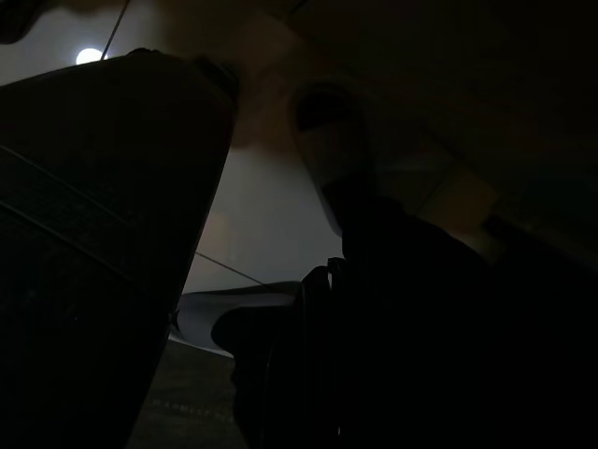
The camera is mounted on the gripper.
Query: What's the depth of the point at (284,189) in this frame, in millimeters? Format: JSON
Result: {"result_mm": 595}
Query: What distance is the point at (17,341) from the camera at, in millimeters? Format: JSON
Result: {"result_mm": 78}
Query: Measure how far the point at (17,341) and the point at (139,32) are from each other. [millimeters] Format: JSON
Result: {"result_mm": 495}
Query: Between the point at (260,161) and the point at (284,189), what's the distance, in millimeters? Format: JSON
Result: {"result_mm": 60}
Query: From where this photo was taken, how far away is the point at (260,161), in millimeters? Format: JSON
Result: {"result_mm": 568}
